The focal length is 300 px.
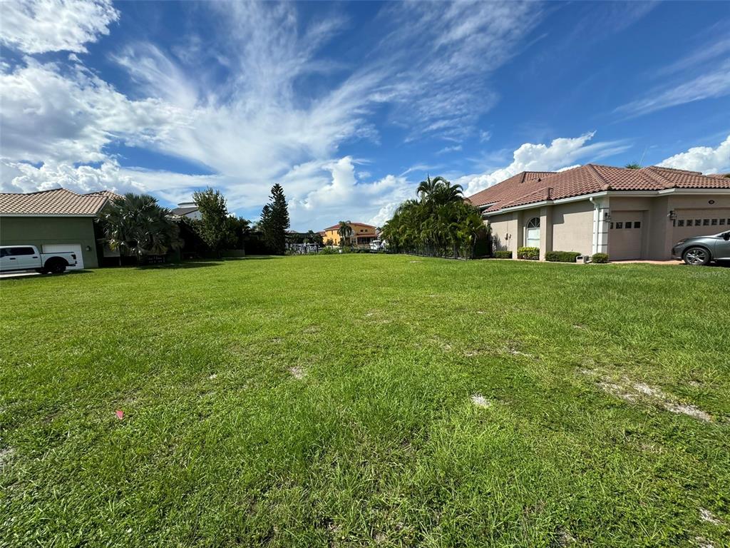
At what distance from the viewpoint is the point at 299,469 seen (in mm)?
2074

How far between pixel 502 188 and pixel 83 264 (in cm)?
3404

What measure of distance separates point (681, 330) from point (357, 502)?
5.40 meters

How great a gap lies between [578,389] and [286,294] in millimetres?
7076

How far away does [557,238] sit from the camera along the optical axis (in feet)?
58.5

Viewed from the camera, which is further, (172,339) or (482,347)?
(172,339)

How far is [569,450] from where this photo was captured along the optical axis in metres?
2.15

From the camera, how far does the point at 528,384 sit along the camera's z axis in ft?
10.2

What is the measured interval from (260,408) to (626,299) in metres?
7.38

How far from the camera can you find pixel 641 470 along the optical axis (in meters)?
1.98

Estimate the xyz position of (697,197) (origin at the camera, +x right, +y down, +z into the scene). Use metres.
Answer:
(16.47, -3.80, 15.02)

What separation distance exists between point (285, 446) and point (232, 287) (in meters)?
8.82

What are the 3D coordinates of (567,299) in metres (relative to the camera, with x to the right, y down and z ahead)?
(4.39, 0.55, 6.59)

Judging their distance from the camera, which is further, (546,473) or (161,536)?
(546,473)

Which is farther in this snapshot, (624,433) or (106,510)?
(624,433)

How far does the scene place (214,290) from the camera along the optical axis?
9680mm

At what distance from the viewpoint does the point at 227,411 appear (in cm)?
277

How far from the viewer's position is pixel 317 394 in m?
3.02

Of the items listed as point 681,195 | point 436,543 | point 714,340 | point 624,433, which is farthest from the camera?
point 681,195

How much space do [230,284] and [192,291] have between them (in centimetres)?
151

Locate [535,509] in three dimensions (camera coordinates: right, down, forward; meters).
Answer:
(0.98, 1.35, 1.74)

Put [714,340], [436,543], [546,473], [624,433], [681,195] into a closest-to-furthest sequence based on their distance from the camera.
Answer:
1. [436,543]
2. [546,473]
3. [624,433]
4. [714,340]
5. [681,195]

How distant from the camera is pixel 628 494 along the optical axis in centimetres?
181
